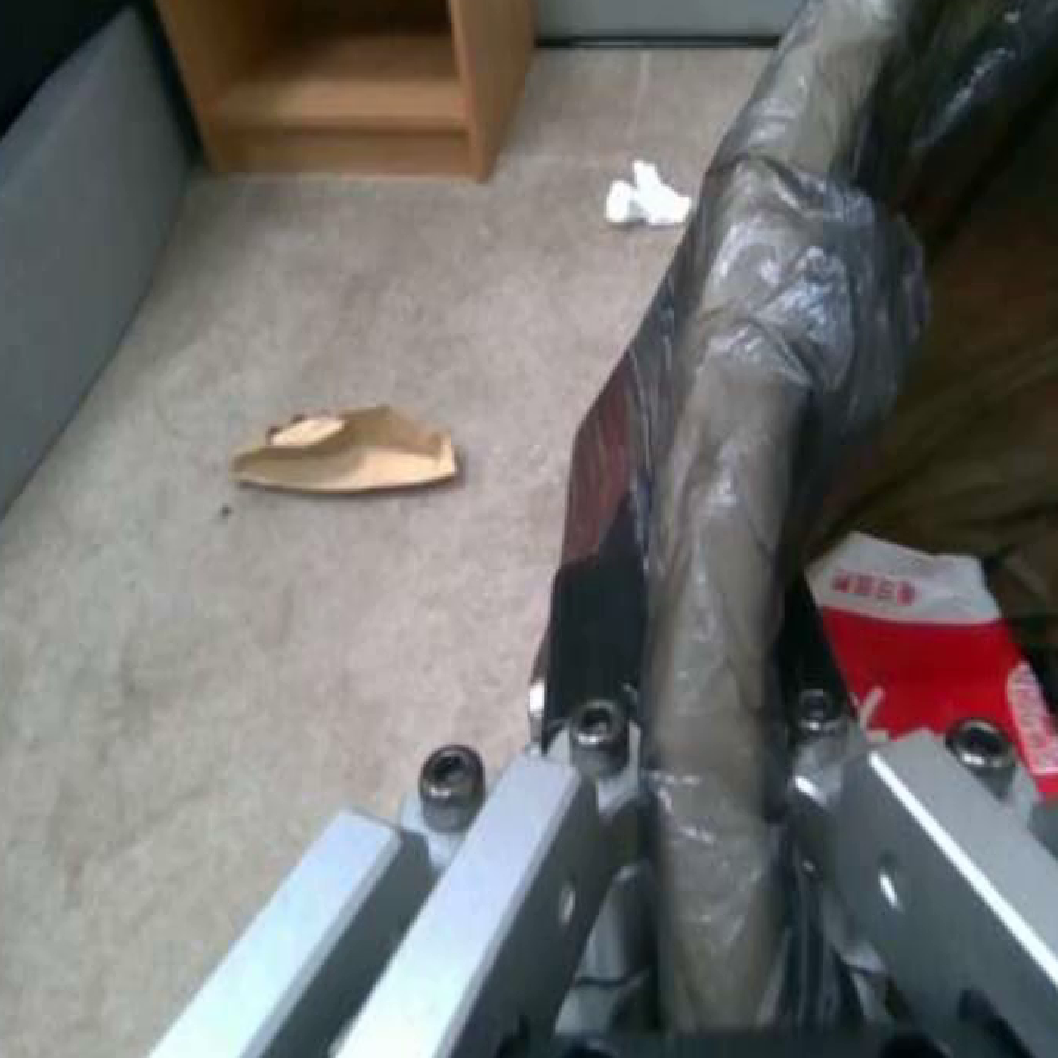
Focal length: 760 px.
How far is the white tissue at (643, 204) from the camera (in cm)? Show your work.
Real span: about 8.9 cm
Edge pixels: (617, 180), (666, 225)
Apparent span = sqrt((666 - 617)^2 + (225 - 180)^2) = 67 px
Distance from the camera = focal length * real span / apparent span = 760 * 8.9 / 67 = 101.0 cm
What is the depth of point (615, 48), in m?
1.238
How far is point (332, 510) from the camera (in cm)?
76.4
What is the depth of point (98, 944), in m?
0.547
